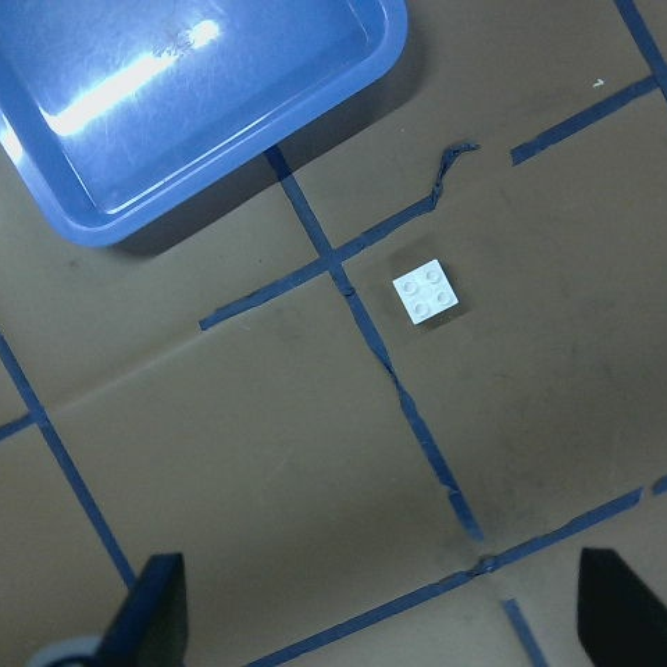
[request] If the gripper's lateral error is its position minus the white block at column 425, row 291's, with leftward positive in the camera view, is that error negative or positive?
[reply] positive
[request] Suppose a hand presses on the camera-view left side of the white block at column 425, row 291 and shoves it sideways; will the white block at column 425, row 291 go toward the gripper or away from the gripper?
[reply] away from the gripper
